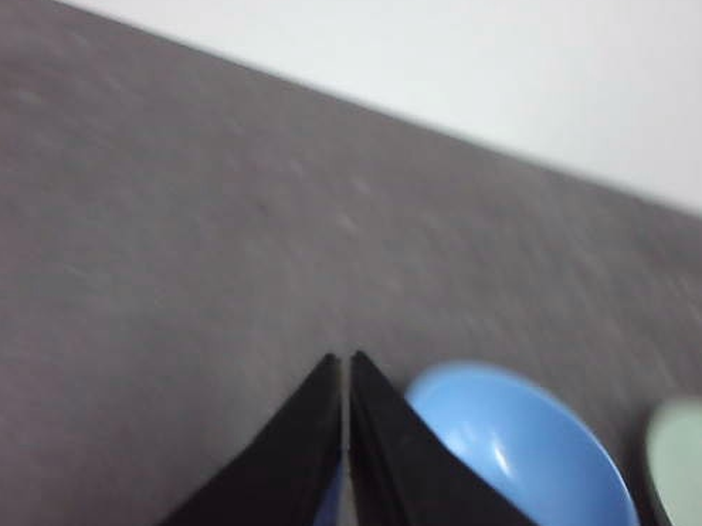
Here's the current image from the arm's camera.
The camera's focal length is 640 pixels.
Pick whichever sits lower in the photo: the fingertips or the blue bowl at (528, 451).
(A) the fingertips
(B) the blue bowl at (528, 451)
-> (B) the blue bowl at (528, 451)
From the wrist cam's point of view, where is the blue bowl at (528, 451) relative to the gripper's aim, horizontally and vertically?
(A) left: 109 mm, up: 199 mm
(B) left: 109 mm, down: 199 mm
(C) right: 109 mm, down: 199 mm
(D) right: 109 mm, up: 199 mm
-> (C) right: 109 mm, down: 199 mm
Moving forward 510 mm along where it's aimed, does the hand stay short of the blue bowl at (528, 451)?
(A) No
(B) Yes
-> (A) No
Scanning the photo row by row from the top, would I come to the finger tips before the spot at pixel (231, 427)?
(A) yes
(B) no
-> (A) yes
